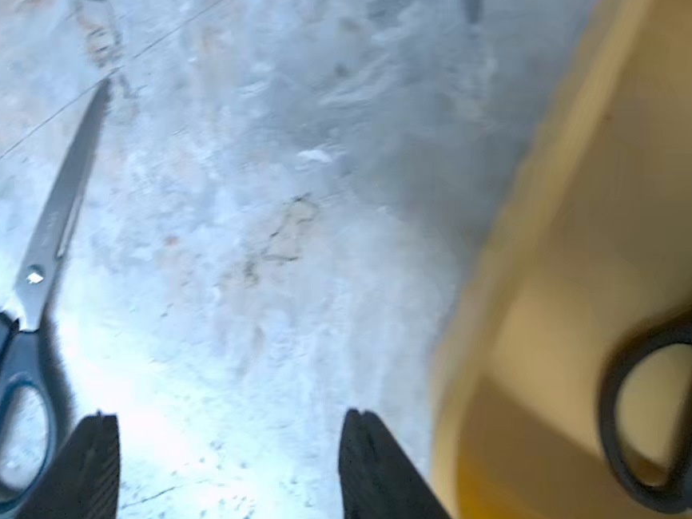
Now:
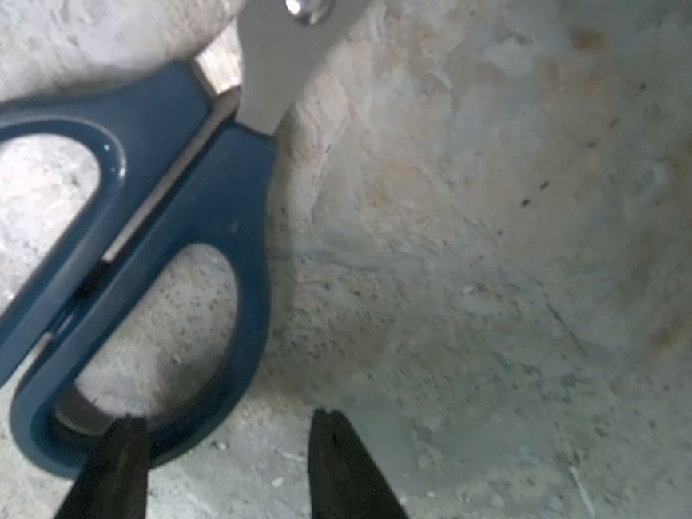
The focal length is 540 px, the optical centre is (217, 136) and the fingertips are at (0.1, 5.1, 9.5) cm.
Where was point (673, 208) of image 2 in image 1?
[227, 307]
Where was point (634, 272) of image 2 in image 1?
[219, 340]
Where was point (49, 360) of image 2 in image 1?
out of view
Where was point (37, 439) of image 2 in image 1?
out of view
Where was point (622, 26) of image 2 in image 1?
[183, 232]
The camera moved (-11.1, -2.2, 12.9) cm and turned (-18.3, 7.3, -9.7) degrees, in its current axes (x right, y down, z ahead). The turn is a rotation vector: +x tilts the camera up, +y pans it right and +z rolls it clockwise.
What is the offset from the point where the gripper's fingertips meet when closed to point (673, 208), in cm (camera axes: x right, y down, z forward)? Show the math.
In image 1: (227, 307)
Lens distortion: small
Corrected for the turn = (227, 307) rotated by (18.3, -7.3, 9.7) degrees = (145, 124)
Parallax in x = 145 - 673 = -528 px
Pixels from centre = 145 - 217 = -72 px
Depth = (focal length · move right - pixels from centre · move ahead) / parallax = (540 · (-11.1) - (-72) · 12.9) / (-528) = (-5994 - (-928.8)) / (-528) = -5065.2 / (-528) = 9.6 cm
Right of the camera = (x - centre x) · depth / focal length = (673 - 217) · 9.6 / 540 = 8.1 cm
Down from the camera = (y - centre y) · depth / focal length = (208 - 136) · 9.6 / 540 = 1.3 cm
From the fingertips = (right, down, depth) - fingertips = (8.1, 1.3, 9.6) - (0.1, 5.1, 9.5) = (8.0, -3.8, 0.1) cm
Between the fingers? no
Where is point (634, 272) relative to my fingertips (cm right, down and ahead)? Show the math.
In image 1: (219, 340)
Lens distortion: small
Corrected for the turn = (219, 340) rotated by (18.3, -7.3, 9.7) degrees = (133, 152)
Parallax in x = 133 - 634 = -501 px
Pixels from centre = 133 - 217 = -84 px
Depth = (focal length · move right - pixels from centre · move ahead) / parallax = (540 · (-11.1) - (-84) · 12.9) / (-501) = (-5994 - (-1083.6)) / (-501) = -4910.4 / (-501) = 9.8 cm
Right of the camera ≈ 7.6 cm
Down from the camera ≈ 2.3 cm
From the fingertips = (right, down, depth) - fingertips = (7.6, 2.3, 9.8) - (0.1, 5.1, 9.5) = (7.5, -2.8, 0.3) cm
Between the fingers? no
